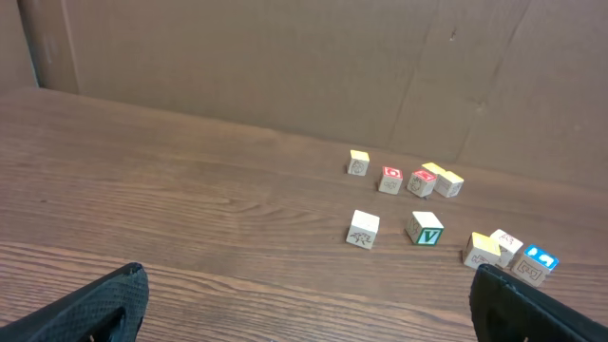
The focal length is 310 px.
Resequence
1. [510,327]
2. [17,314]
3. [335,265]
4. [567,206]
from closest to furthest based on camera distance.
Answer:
[510,327] < [17,314] < [335,265] < [567,206]

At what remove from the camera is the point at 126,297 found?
0.271 feet

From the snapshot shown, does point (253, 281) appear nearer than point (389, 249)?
Yes

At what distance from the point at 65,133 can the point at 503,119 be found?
2.488 feet

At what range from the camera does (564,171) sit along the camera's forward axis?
0.632 meters

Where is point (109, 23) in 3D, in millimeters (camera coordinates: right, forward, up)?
(-349, 544, 265)

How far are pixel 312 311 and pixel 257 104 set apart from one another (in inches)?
16.66

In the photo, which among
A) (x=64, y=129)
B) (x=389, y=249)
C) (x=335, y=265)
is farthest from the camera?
(x=64, y=129)

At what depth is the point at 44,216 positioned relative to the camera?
0.319 meters

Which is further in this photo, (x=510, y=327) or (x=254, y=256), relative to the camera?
(x=254, y=256)

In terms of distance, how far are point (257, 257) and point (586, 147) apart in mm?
682

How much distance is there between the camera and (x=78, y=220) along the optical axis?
12.63 inches

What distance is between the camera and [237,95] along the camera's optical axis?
593 mm

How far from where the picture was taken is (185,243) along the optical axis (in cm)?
32.0

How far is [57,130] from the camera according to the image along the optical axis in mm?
473

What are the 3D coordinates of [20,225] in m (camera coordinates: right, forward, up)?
(-0.283, 0.303, -0.054)

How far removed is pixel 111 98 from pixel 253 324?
567 millimetres

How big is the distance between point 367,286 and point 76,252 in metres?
0.282

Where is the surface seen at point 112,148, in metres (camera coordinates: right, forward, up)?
(-0.287, 0.456, 0.034)

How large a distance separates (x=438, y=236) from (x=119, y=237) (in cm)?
36.0

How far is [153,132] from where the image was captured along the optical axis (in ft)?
1.707

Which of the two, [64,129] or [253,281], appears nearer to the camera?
[253,281]

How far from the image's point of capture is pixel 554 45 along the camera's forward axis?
0.515m
